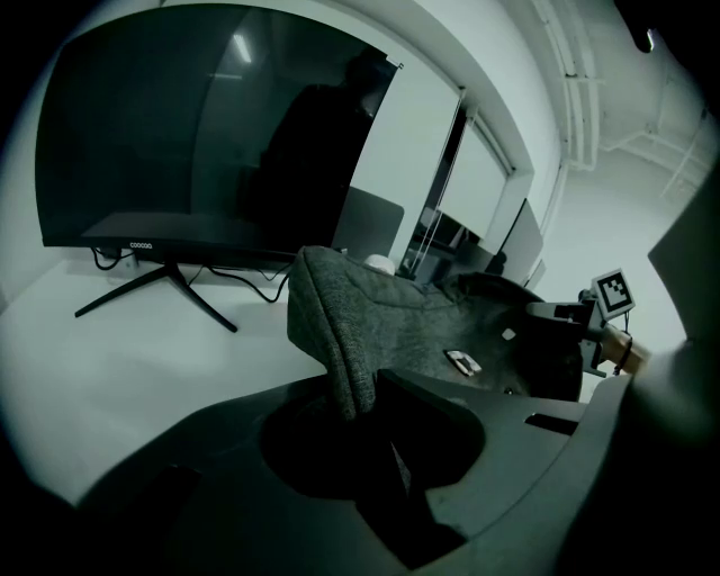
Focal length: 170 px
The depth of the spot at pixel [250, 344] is 8.3 inches.
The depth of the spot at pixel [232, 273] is 13.0 inches.
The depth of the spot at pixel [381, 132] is 18.3 inches.
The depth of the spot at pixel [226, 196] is 6.7 inches.
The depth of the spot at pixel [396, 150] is 20.5 inches.
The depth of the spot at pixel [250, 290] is 12.2 inches.
